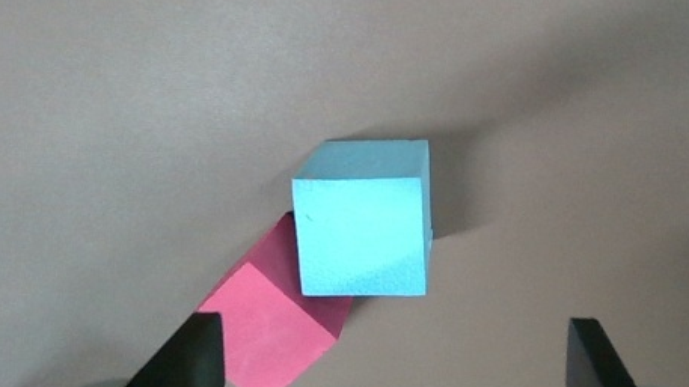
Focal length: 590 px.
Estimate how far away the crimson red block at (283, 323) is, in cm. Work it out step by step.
Actual span ≈ 6.1 cm
Endpoints: (234, 269), (316, 359)
Span in the image = sqrt((316 - 234)^2 + (359 - 269)^2) = 122 px
Depth = focal length * actual span / span in the image = 590 * 6.1 / 122 = 29.5 cm
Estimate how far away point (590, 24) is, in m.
0.298
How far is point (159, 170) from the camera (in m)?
0.332
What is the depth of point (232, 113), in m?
0.321
